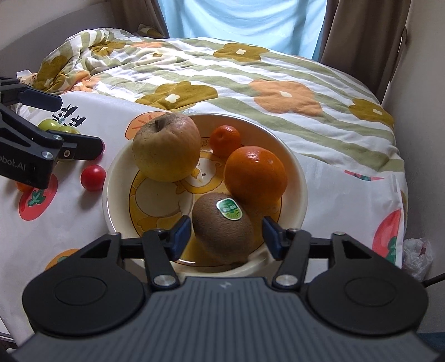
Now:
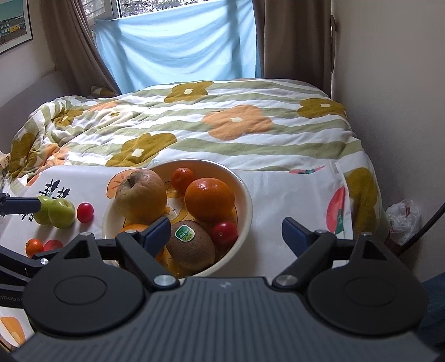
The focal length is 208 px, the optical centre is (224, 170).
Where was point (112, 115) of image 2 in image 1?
[154, 55]
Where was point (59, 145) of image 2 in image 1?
[90, 74]
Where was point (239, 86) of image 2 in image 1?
[295, 62]
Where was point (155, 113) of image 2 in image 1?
[200, 64]
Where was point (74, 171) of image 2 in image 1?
[97, 100]
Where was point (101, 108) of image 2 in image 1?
[145, 46]
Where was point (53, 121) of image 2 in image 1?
[90, 49]
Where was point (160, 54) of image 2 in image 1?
[219, 9]
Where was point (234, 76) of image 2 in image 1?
[290, 52]
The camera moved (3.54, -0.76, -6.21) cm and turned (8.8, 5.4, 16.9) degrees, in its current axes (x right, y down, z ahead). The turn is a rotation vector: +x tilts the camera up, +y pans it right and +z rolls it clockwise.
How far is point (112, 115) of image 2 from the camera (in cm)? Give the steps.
In image 1: (154, 55)
Lens distortion: too large to triangulate
Depth by eye ≈ 105.7 cm
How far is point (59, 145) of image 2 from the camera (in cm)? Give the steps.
In image 1: (90, 74)
Lens distortion: too large to triangulate
Depth by eye ≈ 93.5 cm
